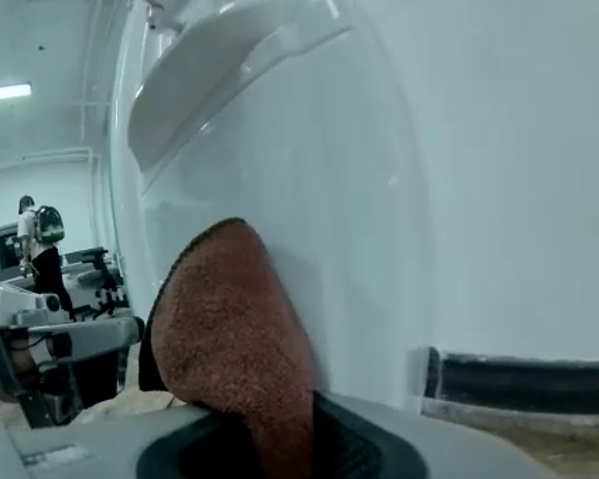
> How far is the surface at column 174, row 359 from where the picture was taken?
7.3 cm
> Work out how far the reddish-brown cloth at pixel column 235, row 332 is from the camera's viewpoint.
7.9 cm
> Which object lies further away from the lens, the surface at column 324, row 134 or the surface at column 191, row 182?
The surface at column 191, row 182
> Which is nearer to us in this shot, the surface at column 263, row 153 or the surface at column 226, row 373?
The surface at column 226, row 373
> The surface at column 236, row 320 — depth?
8.1 cm
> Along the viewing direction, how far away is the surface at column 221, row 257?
9.4 cm
